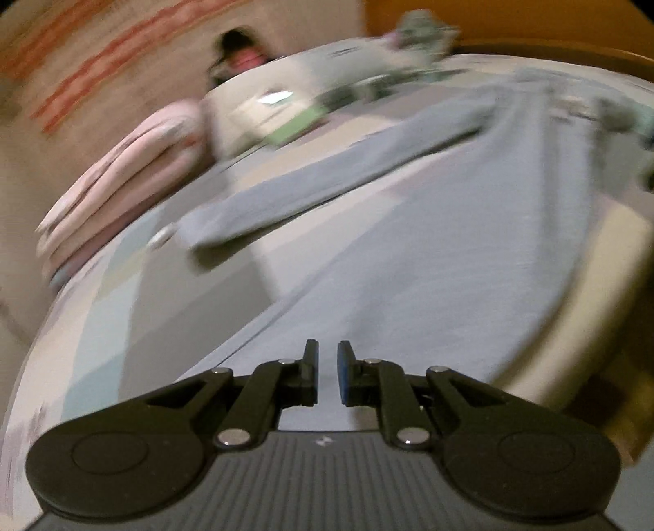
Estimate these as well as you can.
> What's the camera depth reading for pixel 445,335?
0.204 m
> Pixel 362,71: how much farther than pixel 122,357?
0.407 m
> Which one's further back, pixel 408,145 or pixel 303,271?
pixel 408,145
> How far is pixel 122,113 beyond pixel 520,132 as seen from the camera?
1.428 m
